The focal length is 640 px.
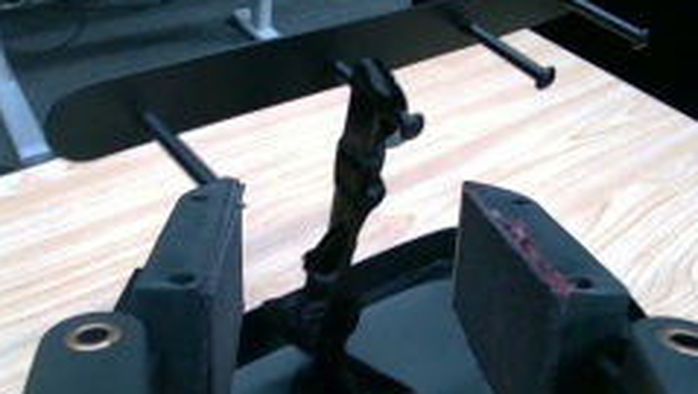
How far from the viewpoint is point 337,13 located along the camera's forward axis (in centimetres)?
201.9

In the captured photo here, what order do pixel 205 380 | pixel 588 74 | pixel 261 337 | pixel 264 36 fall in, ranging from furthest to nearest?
1. pixel 264 36
2. pixel 588 74
3. pixel 261 337
4. pixel 205 380

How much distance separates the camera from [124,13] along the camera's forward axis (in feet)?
6.055

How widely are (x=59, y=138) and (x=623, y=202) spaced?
0.413 meters

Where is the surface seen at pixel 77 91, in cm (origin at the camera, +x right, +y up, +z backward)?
(-6.7, 2.6, -15.2)

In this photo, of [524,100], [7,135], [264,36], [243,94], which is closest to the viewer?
[243,94]

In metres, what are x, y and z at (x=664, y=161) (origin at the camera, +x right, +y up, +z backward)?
(0.242, 0.027, -0.512)

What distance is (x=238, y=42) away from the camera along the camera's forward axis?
180.0cm

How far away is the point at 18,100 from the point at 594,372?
5.241 feet

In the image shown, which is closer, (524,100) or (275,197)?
(275,197)

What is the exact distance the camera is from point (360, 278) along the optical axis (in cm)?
35.7

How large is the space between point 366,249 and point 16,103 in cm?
131.1

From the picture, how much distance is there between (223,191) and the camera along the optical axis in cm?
10.1

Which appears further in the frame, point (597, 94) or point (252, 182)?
point (597, 94)

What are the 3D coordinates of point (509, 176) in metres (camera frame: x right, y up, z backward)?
(0.116, 0.015, -0.476)

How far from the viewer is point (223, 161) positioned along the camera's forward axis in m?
0.446

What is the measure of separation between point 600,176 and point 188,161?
40.6 centimetres

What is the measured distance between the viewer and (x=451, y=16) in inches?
9.22

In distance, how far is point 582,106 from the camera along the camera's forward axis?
559mm

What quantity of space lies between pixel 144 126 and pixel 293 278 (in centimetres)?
22.3

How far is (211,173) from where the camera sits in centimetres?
14.4

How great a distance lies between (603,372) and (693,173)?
49.1 cm

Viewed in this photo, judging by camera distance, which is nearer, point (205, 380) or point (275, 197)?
point (205, 380)
